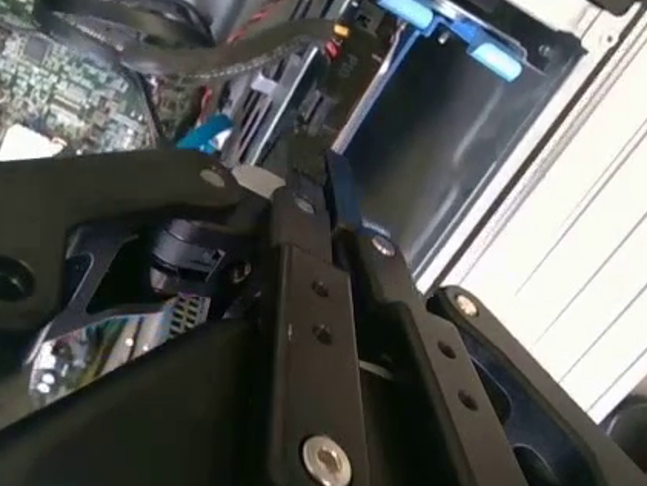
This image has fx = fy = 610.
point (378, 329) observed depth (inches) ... 4.1
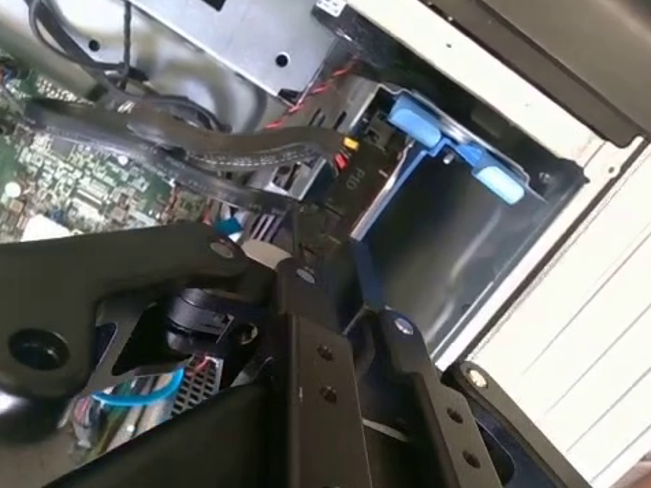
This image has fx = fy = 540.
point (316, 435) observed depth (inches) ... 2.8
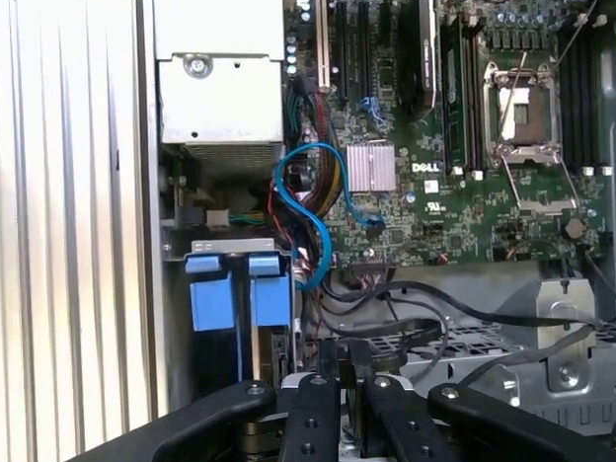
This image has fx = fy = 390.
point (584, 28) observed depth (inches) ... 14.8
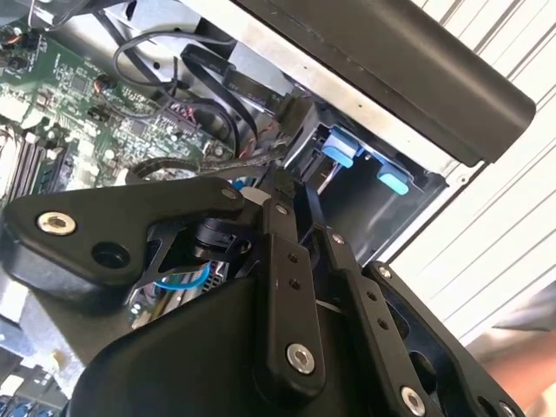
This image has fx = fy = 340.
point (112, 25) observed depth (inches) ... 10.7
